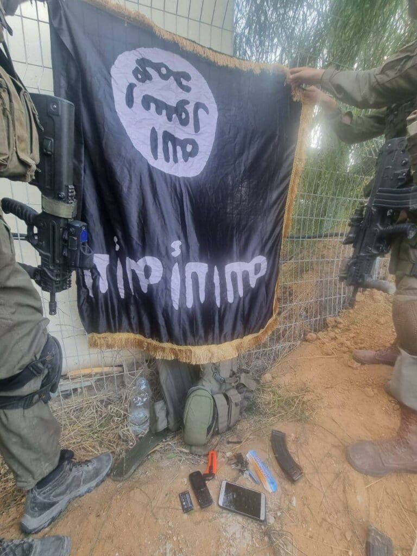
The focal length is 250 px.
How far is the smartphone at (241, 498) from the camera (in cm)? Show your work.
Edge pixels: (219, 493), (266, 509)
Real size across the view ≈ 23.4 cm
Size in pixels = √((266 − 219)² + (509 − 493)²) = 50 px
Distance = focal length × real size / size in pixels = 250 × 23.4 / 50 = 117.0 cm
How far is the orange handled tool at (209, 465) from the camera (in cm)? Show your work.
Edge pixels: (215, 450), (207, 480)
Real size across the view ≈ 16.5 cm
Size in pixels = √((215 − 207)² + (480 − 450)²) = 31 px
Distance = focal length × real size / size in pixels = 250 × 16.5 / 31 = 133.1 cm
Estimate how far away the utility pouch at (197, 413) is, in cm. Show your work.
Edge pixels: (199, 386), (198, 447)
Real size across the view ≈ 35.2 cm
Size in pixels = √((199 − 198)² + (447 − 386)²) = 61 px
Distance = focal length × real size / size in pixels = 250 × 35.2 / 61 = 144.3 cm
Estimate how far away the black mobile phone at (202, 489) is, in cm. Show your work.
Edge pixels: (194, 471), (206, 507)
Real size across the view ≈ 18.6 cm
Size in pixels = √((206 − 194)² + (507 − 471)²) = 38 px
Distance = focal length × real size / size in pixels = 250 × 18.6 / 38 = 122.4 cm
